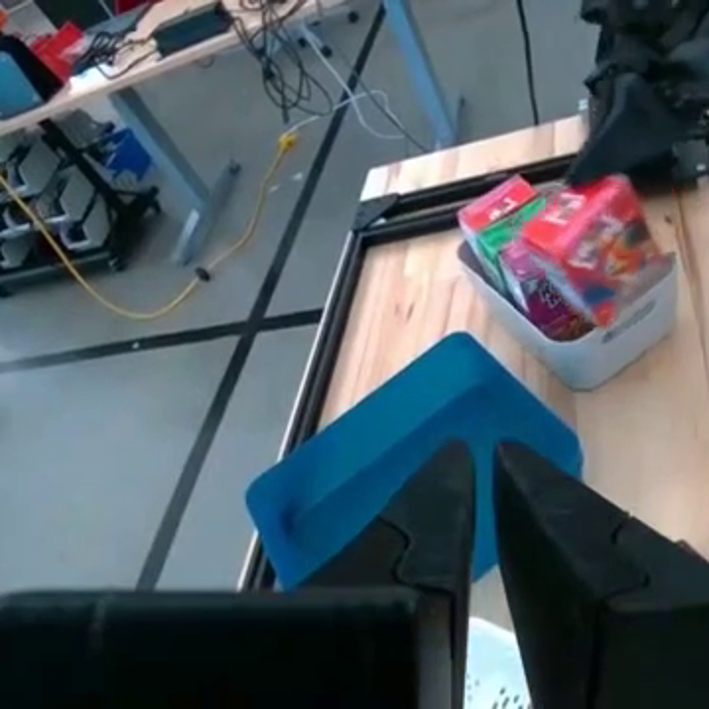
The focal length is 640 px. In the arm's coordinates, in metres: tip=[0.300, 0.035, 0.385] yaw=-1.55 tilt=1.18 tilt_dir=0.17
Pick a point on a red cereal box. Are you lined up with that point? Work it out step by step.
Red cereal box: pixel (587, 237)
Spot straight below the gripper: below the picture
Gap right in the picture ≈ 0.042 m
Gap up in the picture ≈ 0.332 m
Picture right, in the arm's axes = (cos(yaw), sin(yaw)) = (cos(-1.55), sin(-1.55)) = (0.021, -1.000)
Picture up, in the arm's axes = (-sin(yaw), cos(yaw)) = (1.000, 0.021)
Move = gap right × picture right + gap up × picture up = 0.042 × (0.021, -1.000) + 0.332 × (1.000, 0.021) = (0.333, -0.035) m
New position = tip + move = (0.300, 0.035) + (0.333, -0.035) = (0.633, 0.000) m
Length of the move = √(0.333² + (-0.035)²) = 0.335 m
Lined up (within 0.02 m)? 0.335 ≥ 0.02, so no
